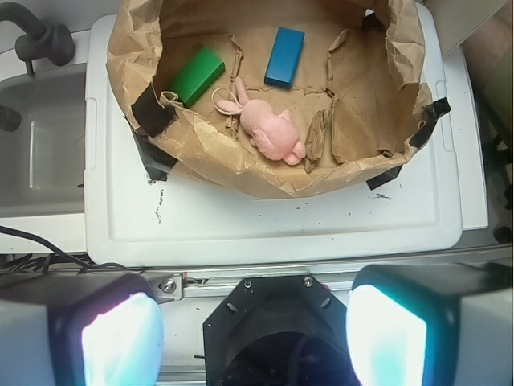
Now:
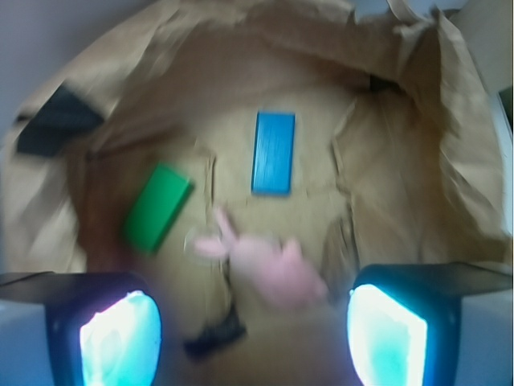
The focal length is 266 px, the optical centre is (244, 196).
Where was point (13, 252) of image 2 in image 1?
[121, 31]
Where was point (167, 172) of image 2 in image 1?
[208, 53]
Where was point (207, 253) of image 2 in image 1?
[225, 111]
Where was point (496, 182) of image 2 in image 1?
[417, 52]
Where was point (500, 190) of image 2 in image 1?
[420, 57]
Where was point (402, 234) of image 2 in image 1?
[368, 132]
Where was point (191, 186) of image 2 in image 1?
[224, 66]
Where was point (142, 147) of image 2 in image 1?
[193, 38]
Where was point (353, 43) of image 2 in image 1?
out of view
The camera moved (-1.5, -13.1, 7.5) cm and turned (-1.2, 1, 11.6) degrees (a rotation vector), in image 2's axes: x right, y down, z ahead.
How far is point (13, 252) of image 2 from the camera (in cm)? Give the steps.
Match in image 1: (121, 31)
Lens distortion: too large to triangulate
Depth ~ 11.0 cm
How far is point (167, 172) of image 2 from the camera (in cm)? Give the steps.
Match in image 1: (208, 53)
Lens distortion: small
Without the rotation = (208, 53) rotated by (1.2, -1, -11.6) degrees = (174, 56)
Disparity in y = 56 - 172 = -116 px
Pixels from centre = 56 - 196 = -140 px
Depth = (focal length * move down - pixels from centre * move ahead) / disparity = (266 * (-13.1) - (-140) * 7.5) / (-116) = (-3484.6 - (-1050)) / (-116) = -2434.6 / (-116) = 21.0 cm
